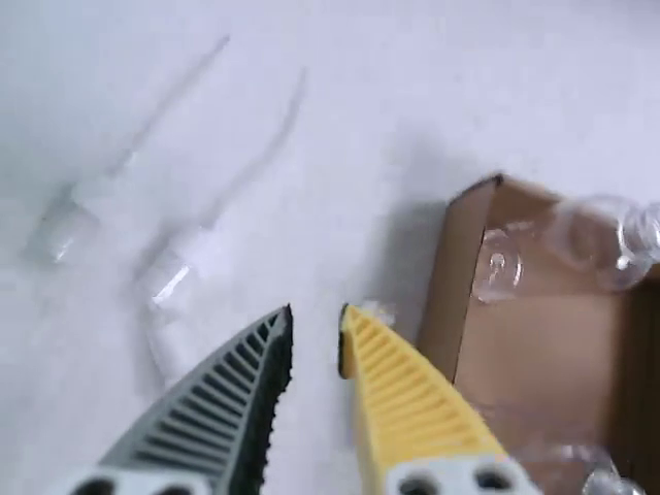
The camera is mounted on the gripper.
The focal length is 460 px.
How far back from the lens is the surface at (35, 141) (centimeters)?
22.7 cm

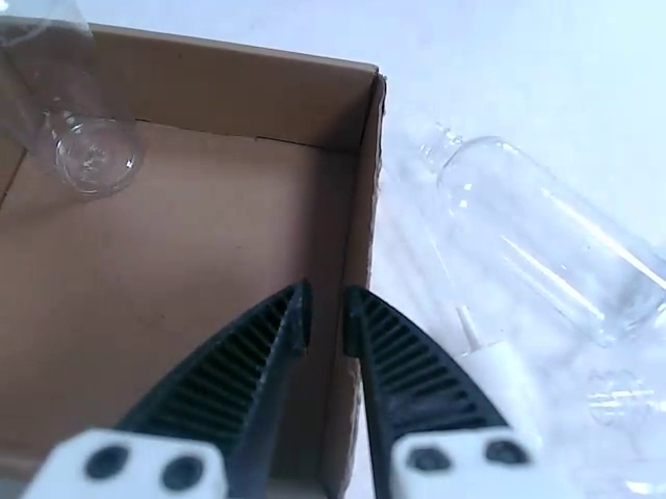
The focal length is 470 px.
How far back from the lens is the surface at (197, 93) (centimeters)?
20.4 cm

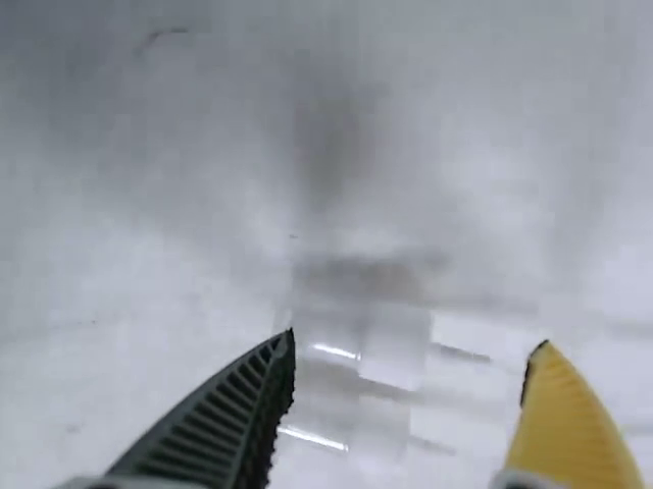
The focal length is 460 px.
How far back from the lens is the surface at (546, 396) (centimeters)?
9.8 cm

